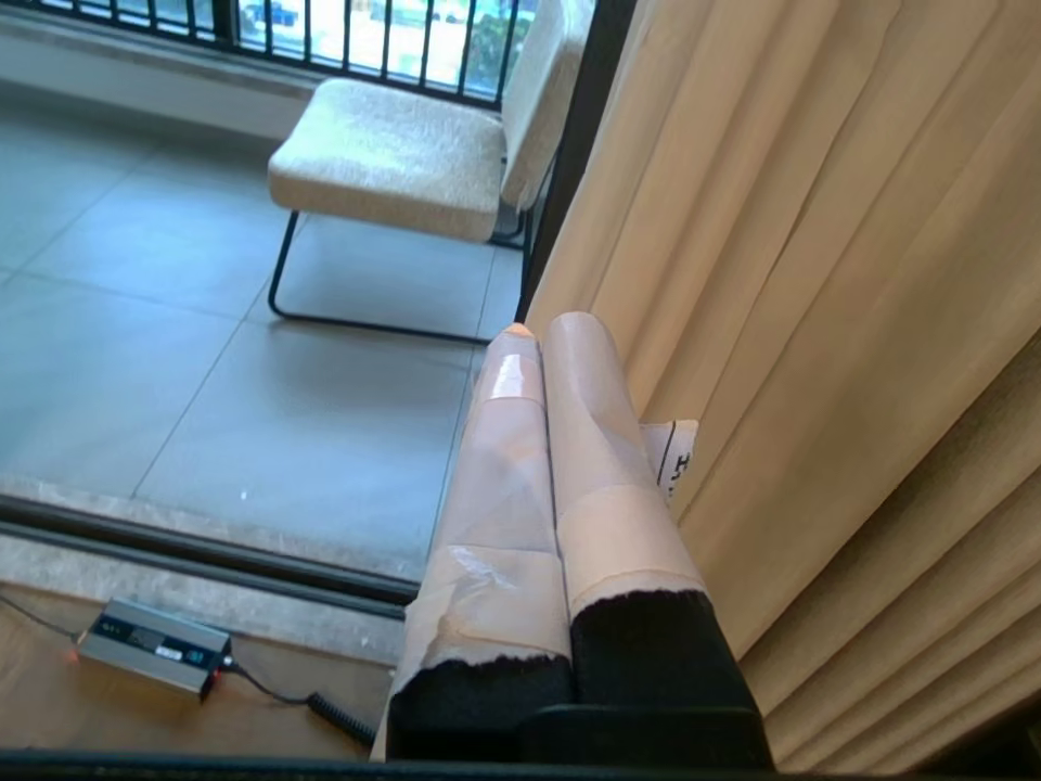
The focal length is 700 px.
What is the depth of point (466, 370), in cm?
177.8
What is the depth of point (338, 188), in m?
1.531
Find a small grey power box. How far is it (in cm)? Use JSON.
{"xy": [151, 643], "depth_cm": 111.3}
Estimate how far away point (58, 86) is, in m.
2.277
